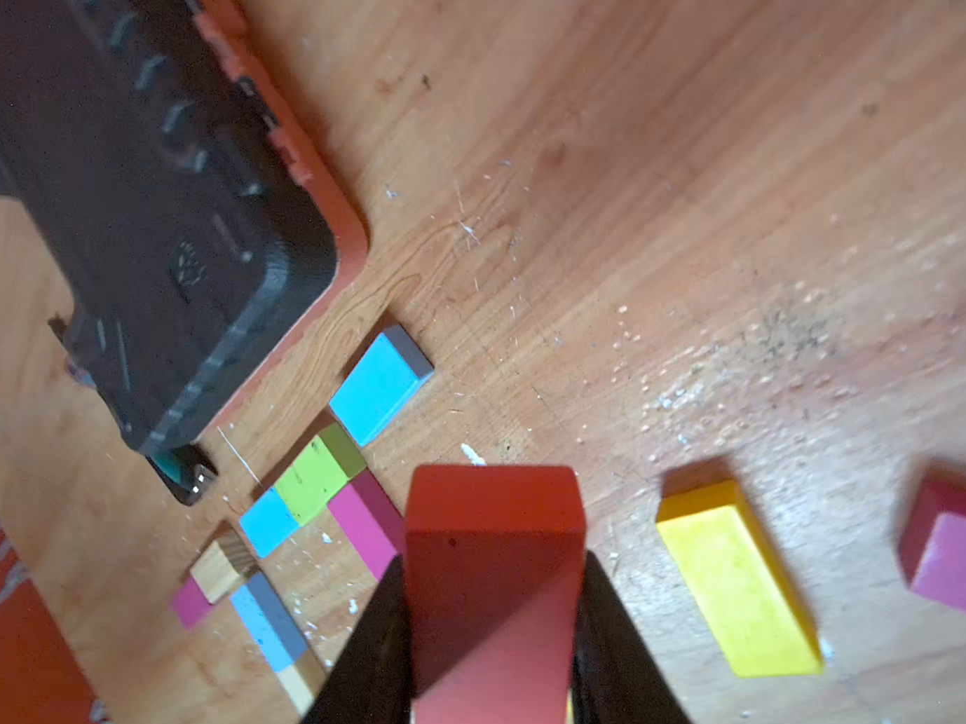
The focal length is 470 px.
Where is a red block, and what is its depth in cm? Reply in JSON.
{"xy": [493, 560], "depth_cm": 7.4}
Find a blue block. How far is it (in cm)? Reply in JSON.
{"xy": [390, 373], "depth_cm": 22.4}
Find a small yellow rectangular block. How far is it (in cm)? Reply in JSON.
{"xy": [759, 622], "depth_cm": 16.8}
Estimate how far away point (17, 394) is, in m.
0.502
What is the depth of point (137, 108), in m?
0.202
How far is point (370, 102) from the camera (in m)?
0.213
